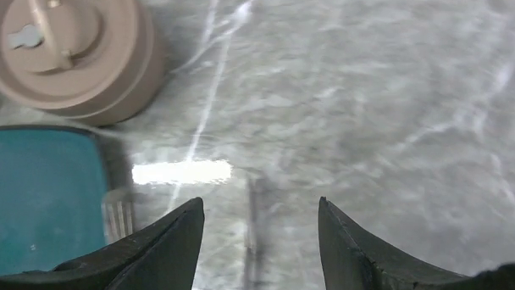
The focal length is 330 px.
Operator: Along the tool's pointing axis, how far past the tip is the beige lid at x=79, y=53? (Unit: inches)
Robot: 4.9in
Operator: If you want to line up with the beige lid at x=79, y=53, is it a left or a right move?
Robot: left
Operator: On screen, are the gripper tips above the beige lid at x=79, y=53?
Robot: no
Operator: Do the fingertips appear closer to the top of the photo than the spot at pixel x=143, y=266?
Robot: yes
